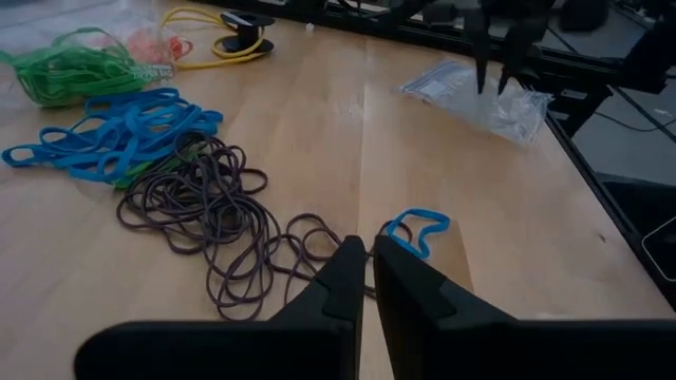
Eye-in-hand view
<question>What distance separates pixel [353, 120] from the camera?</question>
<answer>About 37.6 centimetres.</answer>
<question>How long would a straight line from pixel [526, 208] to pixel [353, 120] be?</question>
<answer>About 19.4 centimetres.</answer>
<question>What distance separates pixel [77, 89] from the camera?</question>
<answer>About 29.5 centimetres.</answer>
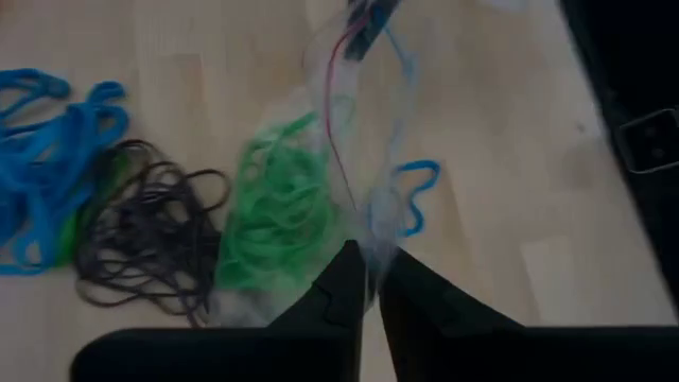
<question>What distance separates pixel [29, 32] from the camera?</question>
<answer>About 23.8 centimetres.</answer>
<question>How long would a straight line from pixel [29, 32] to pixel [202, 61] be?</question>
<answer>About 11.6 centimetres.</answer>
<question>What distance separates pixel [555, 339] from the camera?</question>
<answer>About 3.5 centimetres.</answer>
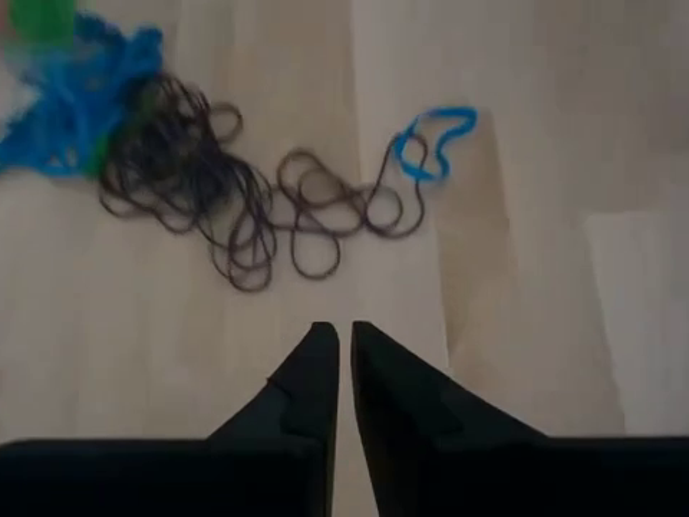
<question>What distance separates pixel [243, 210] from the camera?</question>
<answer>About 28.7 centimetres.</answer>
<question>How long would a straight line from pixel [243, 210] to pixel [549, 188] be?</question>
<answer>About 18.7 centimetres.</answer>
<question>What distance separates pixel [313, 50] from the camera?</question>
<answer>About 32.6 centimetres.</answer>
